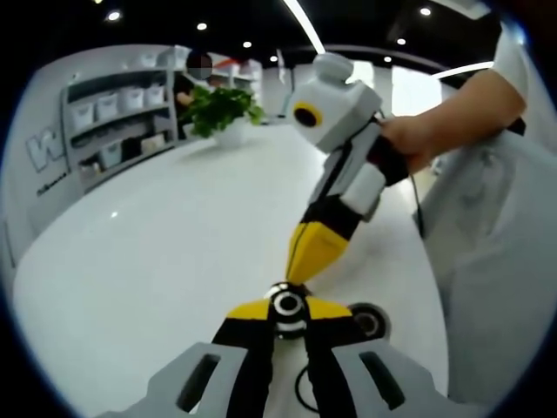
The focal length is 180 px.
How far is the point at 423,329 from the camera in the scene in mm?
98

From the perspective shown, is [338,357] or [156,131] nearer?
[338,357]

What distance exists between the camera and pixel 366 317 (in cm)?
10.5

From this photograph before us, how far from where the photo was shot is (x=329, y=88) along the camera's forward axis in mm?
117

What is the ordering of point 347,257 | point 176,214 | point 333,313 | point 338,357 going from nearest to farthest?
point 338,357 → point 333,313 → point 347,257 → point 176,214

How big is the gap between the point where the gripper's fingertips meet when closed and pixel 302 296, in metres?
0.01

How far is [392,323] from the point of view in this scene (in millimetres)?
112

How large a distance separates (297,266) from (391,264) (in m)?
0.11

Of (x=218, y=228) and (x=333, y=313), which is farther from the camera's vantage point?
(x=218, y=228)

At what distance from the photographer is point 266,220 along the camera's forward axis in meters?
0.25

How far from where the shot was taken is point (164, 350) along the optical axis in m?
0.09

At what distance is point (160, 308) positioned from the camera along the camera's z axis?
0.423ft

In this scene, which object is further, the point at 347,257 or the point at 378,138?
the point at 347,257

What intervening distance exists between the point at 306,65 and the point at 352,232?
5.54 metres

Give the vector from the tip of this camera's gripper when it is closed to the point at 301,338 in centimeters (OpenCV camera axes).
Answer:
(0.9, 3.1, -0.3)

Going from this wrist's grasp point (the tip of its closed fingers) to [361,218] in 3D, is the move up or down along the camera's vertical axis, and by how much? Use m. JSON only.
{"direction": "up", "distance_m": 0.056}

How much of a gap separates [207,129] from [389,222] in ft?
2.40

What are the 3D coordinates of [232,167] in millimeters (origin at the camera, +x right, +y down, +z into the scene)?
(-140, -127, 482)

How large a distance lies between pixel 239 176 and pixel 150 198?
224mm

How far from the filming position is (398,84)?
10.578 feet

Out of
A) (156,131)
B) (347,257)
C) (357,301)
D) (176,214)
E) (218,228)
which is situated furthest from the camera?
(156,131)

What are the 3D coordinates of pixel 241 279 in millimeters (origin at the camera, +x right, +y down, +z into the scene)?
(-41, 62, 166)

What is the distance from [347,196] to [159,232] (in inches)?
10.29

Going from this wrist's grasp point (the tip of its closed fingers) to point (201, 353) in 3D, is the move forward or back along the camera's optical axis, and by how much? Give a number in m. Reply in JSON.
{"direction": "back", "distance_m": 0.065}

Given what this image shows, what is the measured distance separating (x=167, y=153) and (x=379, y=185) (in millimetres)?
1152

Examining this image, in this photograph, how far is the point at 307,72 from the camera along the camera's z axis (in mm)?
3932

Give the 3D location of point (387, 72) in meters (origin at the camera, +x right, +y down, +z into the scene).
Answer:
(2.714, -3.700, 3.191)
